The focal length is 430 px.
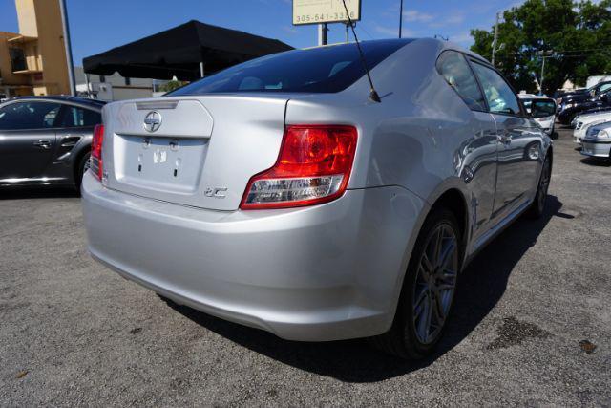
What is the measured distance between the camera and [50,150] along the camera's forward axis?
5.30 metres

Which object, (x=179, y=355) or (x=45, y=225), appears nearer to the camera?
(x=179, y=355)

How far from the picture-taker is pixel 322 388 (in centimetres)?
180

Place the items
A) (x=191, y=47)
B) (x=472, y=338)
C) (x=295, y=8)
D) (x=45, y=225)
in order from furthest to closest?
1. (x=295, y=8)
2. (x=191, y=47)
3. (x=45, y=225)
4. (x=472, y=338)

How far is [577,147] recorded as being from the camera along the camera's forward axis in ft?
38.1

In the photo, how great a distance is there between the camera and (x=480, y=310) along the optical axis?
97.3 inches

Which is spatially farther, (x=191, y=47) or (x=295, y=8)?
(x=295, y=8)

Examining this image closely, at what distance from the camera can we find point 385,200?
61.0 inches

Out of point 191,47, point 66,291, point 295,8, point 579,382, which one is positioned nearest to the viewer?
point 579,382

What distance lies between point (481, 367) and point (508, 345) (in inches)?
10.6

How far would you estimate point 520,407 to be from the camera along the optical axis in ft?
5.49

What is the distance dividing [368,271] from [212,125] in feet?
2.59

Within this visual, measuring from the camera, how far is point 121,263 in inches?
76.2

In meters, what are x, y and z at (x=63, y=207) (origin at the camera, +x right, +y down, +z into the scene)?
(-2.84, 0.04, 5.05)

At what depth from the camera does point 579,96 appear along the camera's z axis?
18.2m

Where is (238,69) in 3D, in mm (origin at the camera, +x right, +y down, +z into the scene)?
(-404, -807, 2578)

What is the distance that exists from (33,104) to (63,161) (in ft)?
3.00

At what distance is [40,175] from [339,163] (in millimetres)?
5163

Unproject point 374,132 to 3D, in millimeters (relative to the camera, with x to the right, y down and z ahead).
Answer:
(248, -257, 1542)

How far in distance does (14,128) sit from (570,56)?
1960 inches

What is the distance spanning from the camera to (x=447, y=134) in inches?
77.5

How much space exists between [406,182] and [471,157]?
2.32 feet
